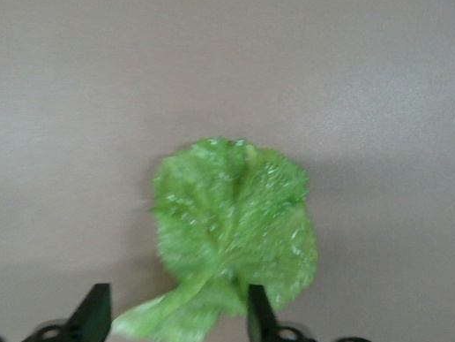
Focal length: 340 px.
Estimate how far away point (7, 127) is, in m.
0.225
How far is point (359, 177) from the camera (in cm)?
24.7
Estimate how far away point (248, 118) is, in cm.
23.8
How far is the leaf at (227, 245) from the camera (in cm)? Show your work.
Actual size: about 14.3 cm
Opposite edges: (201, 341), (256, 146)
Size in pixels = sqrt((256 - 201)^2 + (341 - 146)^2) = 203 px
Distance from the camera = focal length * actual size / size in pixels = 340 * 14.3 / 203 = 24.0 cm
